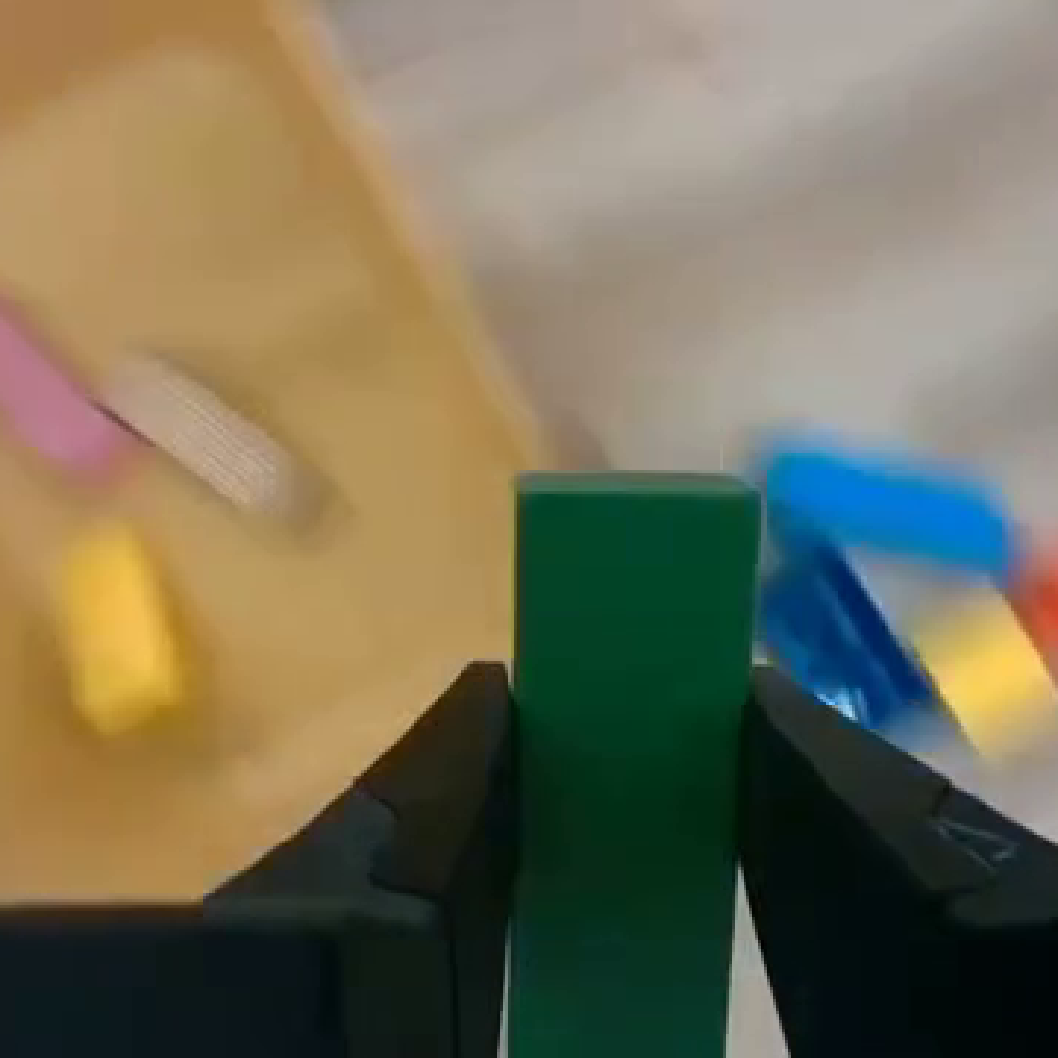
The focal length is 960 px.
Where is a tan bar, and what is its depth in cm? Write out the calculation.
Position in the image: (204, 442)
Opposite edges: (119, 368), (314, 519)
Apparent size = sqrt((314 - 119)^2 + (519 - 368)^2) = 247 px
Physical size: about 8.3 cm
Depth = focal length * physical size / apparent size = 960 * 8.3 / 247 = 32.3 cm
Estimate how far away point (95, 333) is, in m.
0.324
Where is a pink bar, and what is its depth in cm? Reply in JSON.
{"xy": [24, 383], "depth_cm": 31.5}
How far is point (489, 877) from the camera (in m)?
0.074
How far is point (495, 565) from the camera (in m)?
0.312
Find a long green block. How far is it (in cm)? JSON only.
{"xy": [627, 706], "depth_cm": 9.1}
